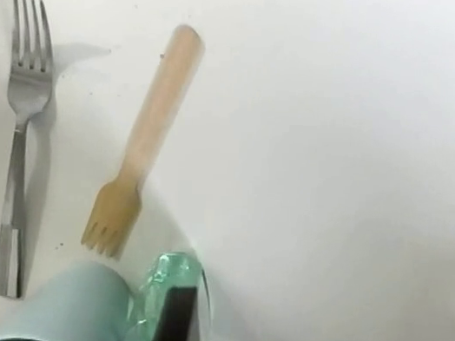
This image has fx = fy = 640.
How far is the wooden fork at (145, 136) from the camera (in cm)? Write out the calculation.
Real size ~ 15.9 cm
Endpoints: (99, 250), (190, 27)
Size in pixels = sqrt((190 - 99)**2 + (250 - 27)**2) = 241 px
Distance = focal length * real size / size in pixels = 640 * 15.9 / 241 = 42.2 cm
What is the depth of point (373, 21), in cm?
37.7
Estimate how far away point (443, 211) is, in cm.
42.2
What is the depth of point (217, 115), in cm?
40.0
